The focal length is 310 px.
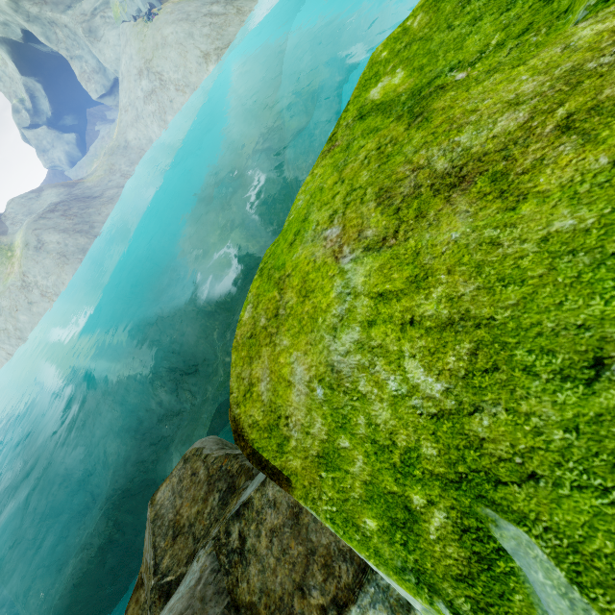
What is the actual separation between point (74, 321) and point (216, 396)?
690 inches

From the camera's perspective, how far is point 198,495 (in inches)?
166

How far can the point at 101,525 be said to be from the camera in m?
17.1

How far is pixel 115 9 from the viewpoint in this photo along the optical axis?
35.5 metres

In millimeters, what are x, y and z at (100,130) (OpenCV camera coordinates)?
(-35250, -30179, 52344)

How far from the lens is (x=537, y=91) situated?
1.02 metres

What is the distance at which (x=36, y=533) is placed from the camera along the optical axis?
2097 centimetres

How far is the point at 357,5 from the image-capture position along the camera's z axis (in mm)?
15508

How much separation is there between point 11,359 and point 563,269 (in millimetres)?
38902

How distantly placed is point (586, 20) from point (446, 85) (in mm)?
464

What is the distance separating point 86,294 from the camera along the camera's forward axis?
25469 millimetres

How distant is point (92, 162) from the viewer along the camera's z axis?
51062 mm

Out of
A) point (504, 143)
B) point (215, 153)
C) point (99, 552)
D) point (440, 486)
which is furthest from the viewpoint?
point (215, 153)

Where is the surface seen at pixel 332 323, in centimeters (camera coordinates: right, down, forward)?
(10, 7, 130)

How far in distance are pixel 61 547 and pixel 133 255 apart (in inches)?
821

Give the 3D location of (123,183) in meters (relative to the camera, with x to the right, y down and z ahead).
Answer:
(-19.95, -13.49, 33.34)

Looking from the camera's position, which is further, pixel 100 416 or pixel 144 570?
pixel 100 416

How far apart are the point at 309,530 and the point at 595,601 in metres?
2.26

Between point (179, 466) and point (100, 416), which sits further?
point (100, 416)

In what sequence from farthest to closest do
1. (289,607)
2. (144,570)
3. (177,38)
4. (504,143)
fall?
1. (177,38)
2. (144,570)
3. (289,607)
4. (504,143)

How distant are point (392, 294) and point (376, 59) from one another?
82.7 inches

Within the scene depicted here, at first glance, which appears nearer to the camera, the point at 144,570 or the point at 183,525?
the point at 183,525

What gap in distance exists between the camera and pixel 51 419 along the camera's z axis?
25844mm
